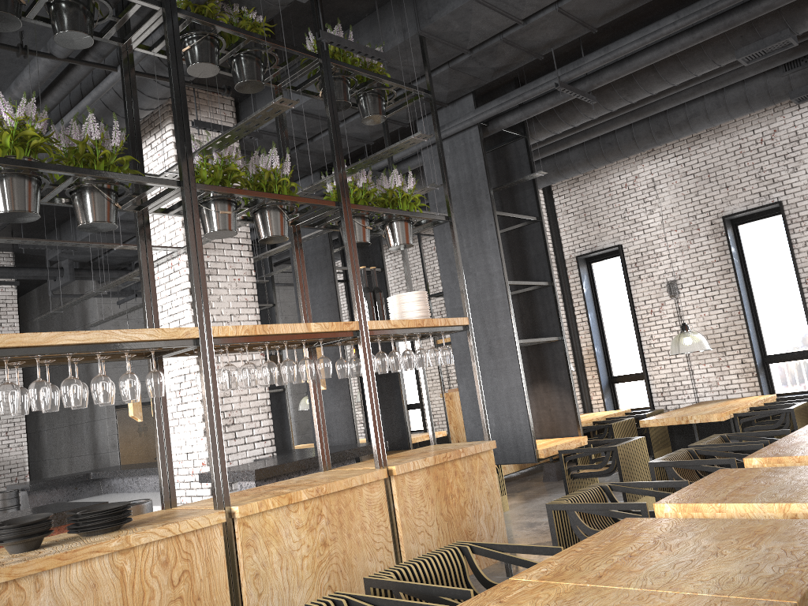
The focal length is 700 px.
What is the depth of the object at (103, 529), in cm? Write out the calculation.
Endpoints: (67, 533), (132, 520)
True size ≈ 33.2 cm
Size in the image = √((132 - 67)² + (533 - 520)²) = 66 px
Distance from the camera = focal length · true size / size in the image = 700 · 33.2 / 66 = 352.1 cm
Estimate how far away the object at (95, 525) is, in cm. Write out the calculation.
Endpoints: (67, 529), (130, 521)
True size ≈ 32.3 cm
Size in the image = √((130 - 67)² + (529 - 521)²) = 64 px
Distance from the camera = focal length · true size / size in the image = 700 · 32.3 / 64 = 353.3 cm
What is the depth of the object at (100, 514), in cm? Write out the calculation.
Endpoints: (69, 515), (131, 509)
True size ≈ 31.4 cm
Size in the image = √((131 - 69)² + (515 - 509)²) = 62 px
Distance from the camera = focal length · true size / size in the image = 700 · 31.4 / 62 = 354.5 cm
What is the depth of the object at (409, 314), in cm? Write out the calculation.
Endpoints: (389, 315), (430, 314)
True size ≈ 33.8 cm
Size in the image = √((430 - 389)² + (315 - 314)²) = 41 px
Distance from the camera = focal length · true size / size in the image = 700 · 33.8 / 41 = 577.1 cm
